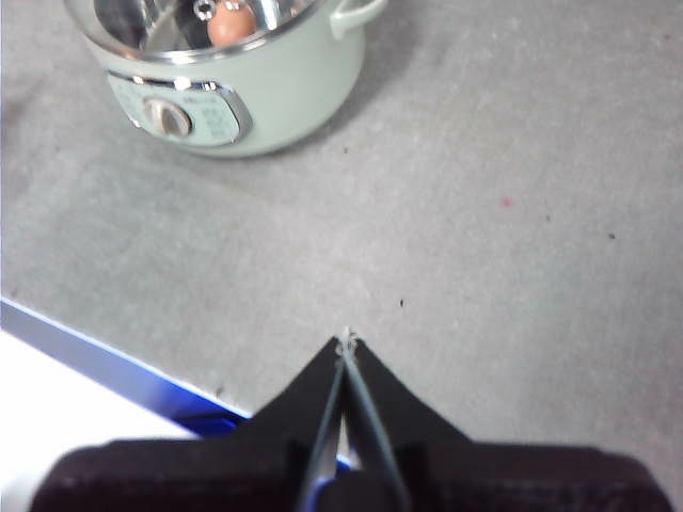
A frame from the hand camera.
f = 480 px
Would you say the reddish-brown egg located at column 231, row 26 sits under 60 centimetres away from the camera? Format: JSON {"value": true}
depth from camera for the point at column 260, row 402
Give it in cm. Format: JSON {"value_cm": 37.5}
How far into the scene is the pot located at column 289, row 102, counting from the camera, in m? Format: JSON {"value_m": 0.404}
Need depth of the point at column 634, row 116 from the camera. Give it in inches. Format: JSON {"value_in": 17.7}
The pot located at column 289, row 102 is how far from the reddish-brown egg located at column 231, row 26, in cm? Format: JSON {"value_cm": 8.8}
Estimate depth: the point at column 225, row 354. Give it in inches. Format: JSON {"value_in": 15.5}
